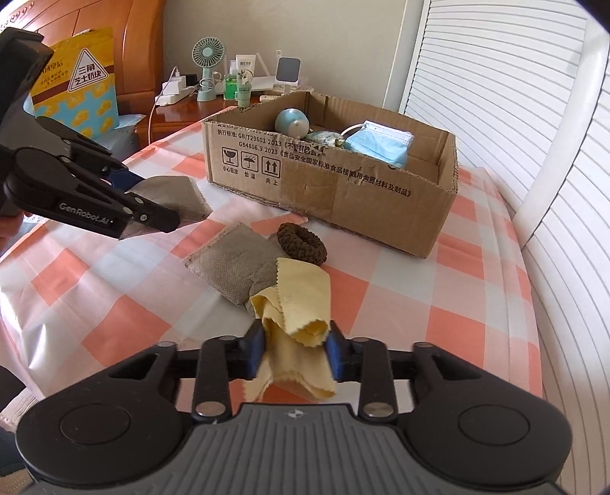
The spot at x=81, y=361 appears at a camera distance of 0.151 m.
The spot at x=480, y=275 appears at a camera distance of 0.246 m.
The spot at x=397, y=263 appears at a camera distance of 0.251 m.
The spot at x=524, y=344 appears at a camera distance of 0.188 m.
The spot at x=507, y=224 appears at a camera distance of 0.327 m.
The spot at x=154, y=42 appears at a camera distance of 0.597 m.
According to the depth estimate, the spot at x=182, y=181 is 0.230 m from the camera.
